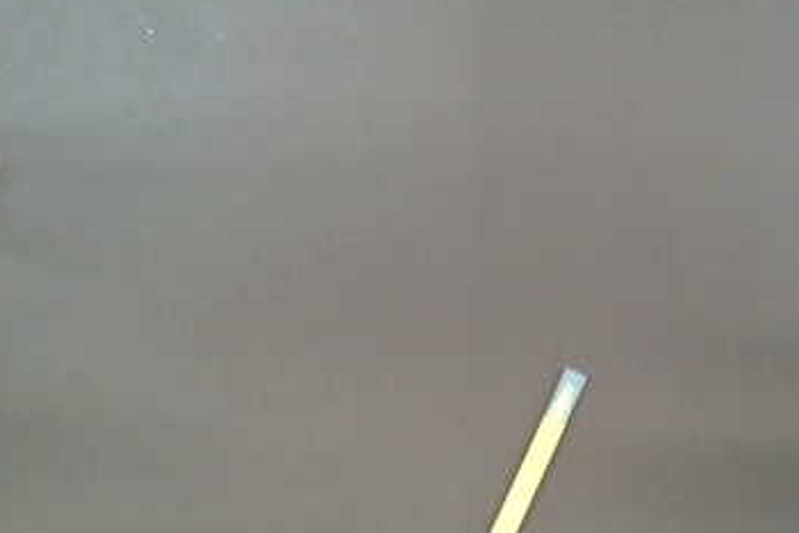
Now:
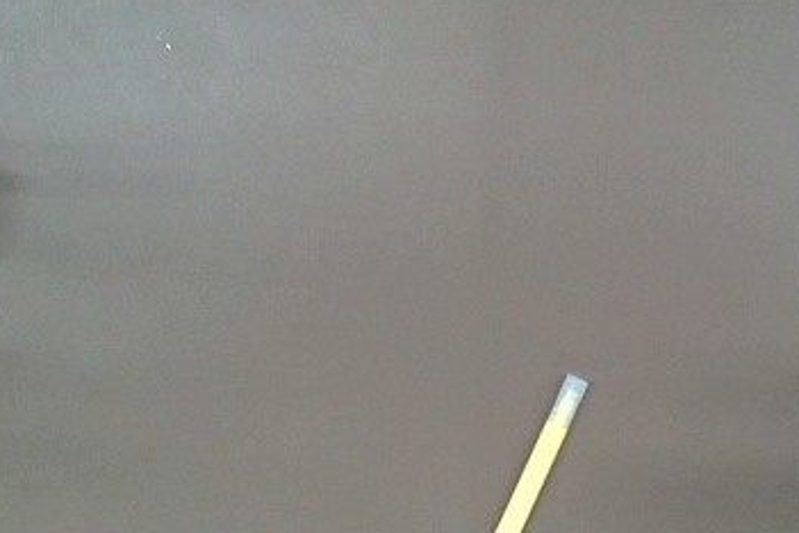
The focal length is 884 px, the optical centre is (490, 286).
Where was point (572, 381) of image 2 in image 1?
[570, 375]
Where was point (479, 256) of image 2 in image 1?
[474, 247]
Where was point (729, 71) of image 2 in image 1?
[732, 55]
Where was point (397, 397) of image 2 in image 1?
[390, 392]
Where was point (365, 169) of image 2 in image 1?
[355, 158]
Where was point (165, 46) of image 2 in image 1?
[147, 31]
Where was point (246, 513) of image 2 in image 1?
[237, 511]
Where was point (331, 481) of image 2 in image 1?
[323, 478]
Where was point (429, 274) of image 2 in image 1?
[422, 266]
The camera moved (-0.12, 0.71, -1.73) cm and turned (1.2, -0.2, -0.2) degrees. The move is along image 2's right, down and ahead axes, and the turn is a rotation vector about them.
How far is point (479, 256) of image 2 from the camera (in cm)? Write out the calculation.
Same point in image 1: (474, 247)
Lens distortion: small
Without the rotation = (474, 247) rotated by (-1.2, 0.2, 0.2) degrees = (477, 265)
Shift in y = 265 - 256 = 9 px, too small to triangulate
Depth by eye ≈ 57.9 cm
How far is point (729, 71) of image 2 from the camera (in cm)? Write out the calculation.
Same point in image 1: (732, 55)
Lens distortion: small
Without the rotation = (732, 55) rotated by (-1.2, 0.2, 0.2) degrees = (735, 75)
Shift in x = 735 - 729 = 6 px, too small to triangulate
Depth by eye ≈ 55.4 cm
